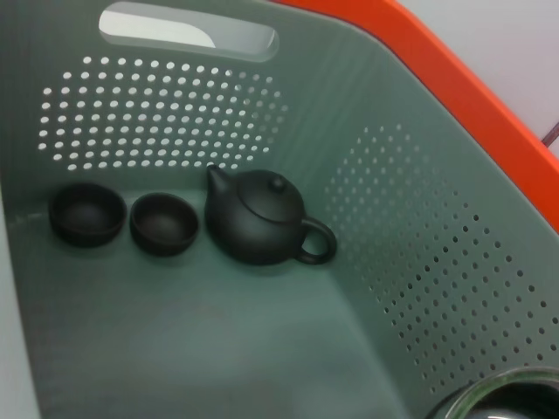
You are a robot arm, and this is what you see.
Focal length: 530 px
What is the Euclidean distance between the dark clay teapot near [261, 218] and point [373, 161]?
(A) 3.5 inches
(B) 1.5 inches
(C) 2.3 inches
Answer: (A)
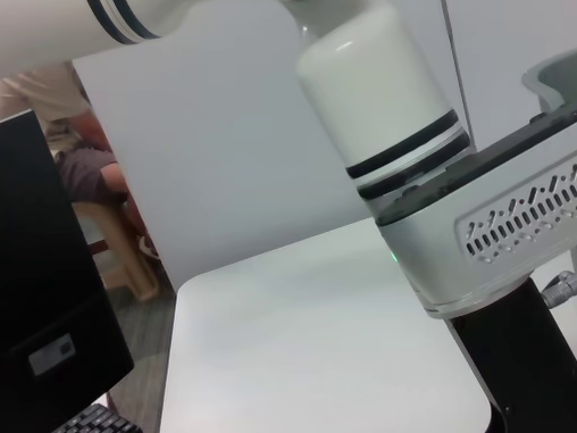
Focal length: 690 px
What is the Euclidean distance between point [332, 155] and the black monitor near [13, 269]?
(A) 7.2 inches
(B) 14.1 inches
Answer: (B)
